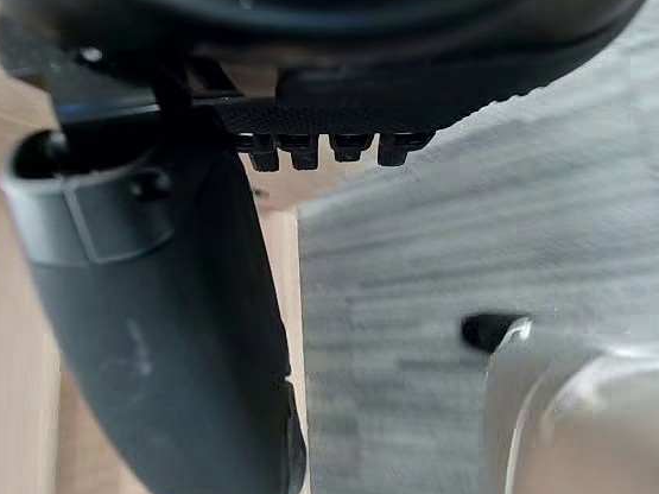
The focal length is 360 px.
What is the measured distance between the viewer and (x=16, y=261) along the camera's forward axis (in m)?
0.442

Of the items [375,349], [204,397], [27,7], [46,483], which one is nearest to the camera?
[27,7]

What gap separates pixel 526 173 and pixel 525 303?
20.7 cm

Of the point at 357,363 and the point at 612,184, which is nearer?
the point at 612,184

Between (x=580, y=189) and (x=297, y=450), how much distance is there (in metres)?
0.600

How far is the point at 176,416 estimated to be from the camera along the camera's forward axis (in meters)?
0.063

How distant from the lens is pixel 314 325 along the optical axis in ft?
2.532

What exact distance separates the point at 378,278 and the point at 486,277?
0.197m

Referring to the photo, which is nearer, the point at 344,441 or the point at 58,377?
the point at 58,377

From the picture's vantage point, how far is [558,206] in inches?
21.49

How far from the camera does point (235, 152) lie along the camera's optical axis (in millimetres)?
66

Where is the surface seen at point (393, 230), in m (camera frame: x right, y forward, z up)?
(0.124, 0.692, 0.032)

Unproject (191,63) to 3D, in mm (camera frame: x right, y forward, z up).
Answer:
(-19, 49, 25)

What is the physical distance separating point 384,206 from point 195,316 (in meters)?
0.675

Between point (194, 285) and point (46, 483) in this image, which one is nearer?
point (194, 285)

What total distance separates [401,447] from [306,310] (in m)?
0.317

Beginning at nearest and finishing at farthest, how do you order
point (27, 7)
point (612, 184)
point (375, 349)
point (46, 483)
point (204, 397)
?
1. point (27, 7)
2. point (204, 397)
3. point (46, 483)
4. point (612, 184)
5. point (375, 349)

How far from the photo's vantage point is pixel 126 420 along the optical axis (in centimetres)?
6.3

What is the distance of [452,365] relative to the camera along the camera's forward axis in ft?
1.972

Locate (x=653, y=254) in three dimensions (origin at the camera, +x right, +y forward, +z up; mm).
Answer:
(438, 478, -10)

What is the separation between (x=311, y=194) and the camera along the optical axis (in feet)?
2.448

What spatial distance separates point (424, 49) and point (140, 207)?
4.2 centimetres

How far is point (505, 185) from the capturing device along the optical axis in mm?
591
